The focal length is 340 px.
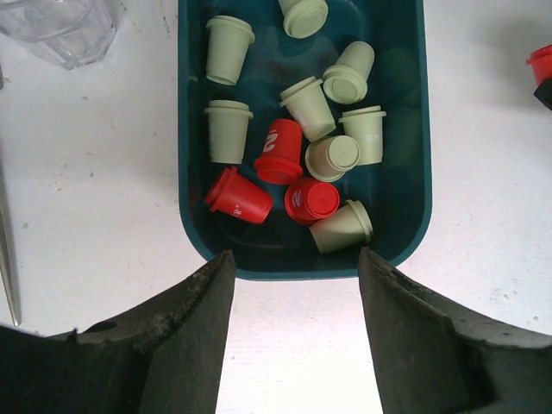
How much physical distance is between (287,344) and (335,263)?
91mm

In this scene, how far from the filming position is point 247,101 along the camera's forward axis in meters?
0.28

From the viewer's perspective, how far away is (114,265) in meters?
0.26

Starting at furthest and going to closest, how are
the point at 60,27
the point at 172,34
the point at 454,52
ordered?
the point at 454,52 → the point at 172,34 → the point at 60,27

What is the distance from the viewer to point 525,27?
31.9 cm

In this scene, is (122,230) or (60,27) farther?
(122,230)

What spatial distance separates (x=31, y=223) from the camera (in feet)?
0.83

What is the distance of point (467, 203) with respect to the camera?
30.3 cm

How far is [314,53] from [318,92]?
55 mm

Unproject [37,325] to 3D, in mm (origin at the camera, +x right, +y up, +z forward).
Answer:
(-178, -87, 249)

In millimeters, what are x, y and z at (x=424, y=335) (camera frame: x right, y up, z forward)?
(34, -29, 76)

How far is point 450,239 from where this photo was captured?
299 millimetres

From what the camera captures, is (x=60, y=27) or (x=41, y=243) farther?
(x=41, y=243)

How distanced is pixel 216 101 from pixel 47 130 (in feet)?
0.44

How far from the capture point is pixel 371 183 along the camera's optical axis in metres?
0.28

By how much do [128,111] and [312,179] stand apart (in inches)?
6.10

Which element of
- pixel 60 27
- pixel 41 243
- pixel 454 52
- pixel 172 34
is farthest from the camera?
pixel 454 52

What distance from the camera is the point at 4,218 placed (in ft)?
0.82

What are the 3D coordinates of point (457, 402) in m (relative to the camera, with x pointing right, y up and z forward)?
(0.034, -0.036, 0.062)

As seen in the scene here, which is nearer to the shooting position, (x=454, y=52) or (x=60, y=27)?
(x=60, y=27)

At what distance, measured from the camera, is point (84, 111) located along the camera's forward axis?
26.1cm

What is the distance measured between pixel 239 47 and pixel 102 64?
0.11 m
